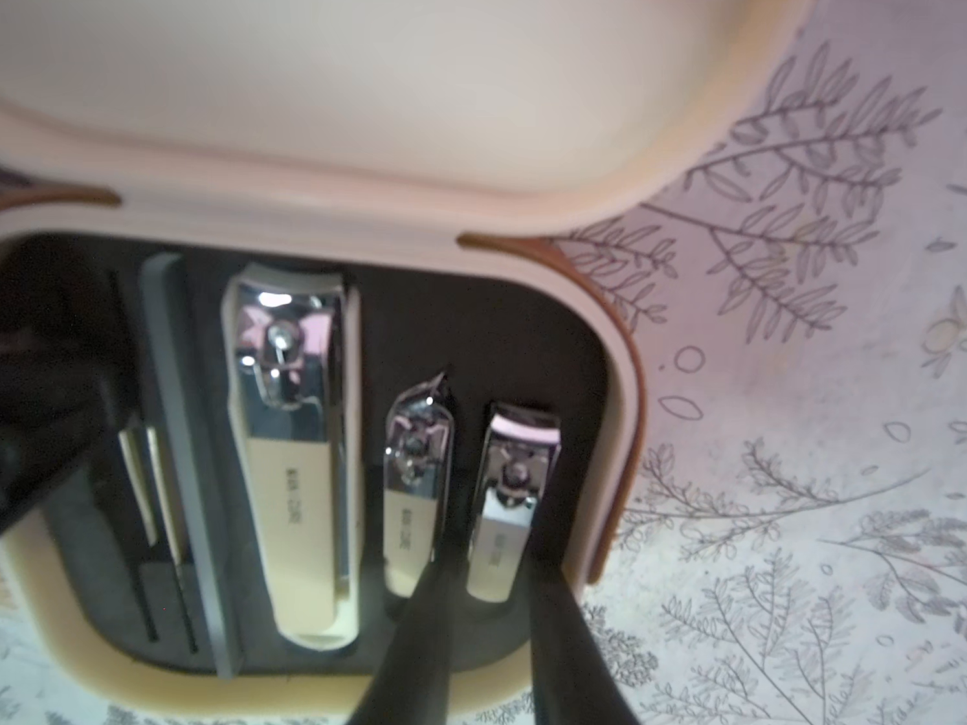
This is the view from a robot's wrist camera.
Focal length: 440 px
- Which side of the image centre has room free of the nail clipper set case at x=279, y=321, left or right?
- Right.
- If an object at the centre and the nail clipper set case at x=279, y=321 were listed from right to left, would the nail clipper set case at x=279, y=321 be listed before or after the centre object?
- After.
